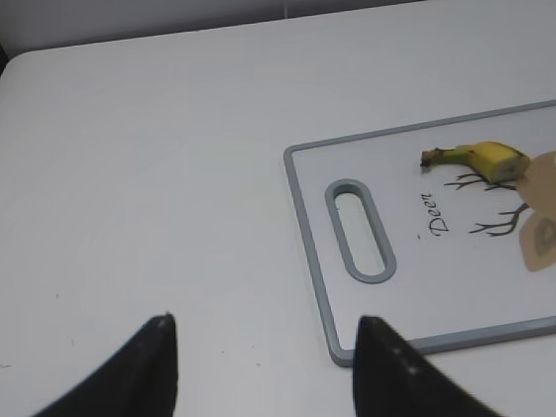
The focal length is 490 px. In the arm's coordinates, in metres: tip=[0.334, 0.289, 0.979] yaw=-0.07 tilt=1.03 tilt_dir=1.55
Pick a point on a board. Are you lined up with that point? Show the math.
Board: at (314, 248)
Where the gripper would land if lowered straight down: below the picture
Offset right in the picture ≈ 0.026 m
Offset up in the picture ≈ 0.184 m
Picture right, in the arm's axes = (cos(yaw), sin(yaw)) = (cos(-0.07), sin(-0.07)) = (0.998, -0.070)
Picture up, in the arm's axes = (-sin(yaw), cos(yaw)) = (0.070, 0.998)
Move = offset right * picture right + offset up * picture up = 0.026 * (0.998, -0.070) + 0.184 * (0.070, 0.998) = (0.039, 0.182) m
New position = tip + move = (0.334, 0.289) + (0.039, 0.182) = (0.373, 0.471) m
Distance to move = sqrt(0.039^2 + 0.182^2) = 0.186 m
Lined up (within 0.02 m)? 0.186 >= 0.02, so no
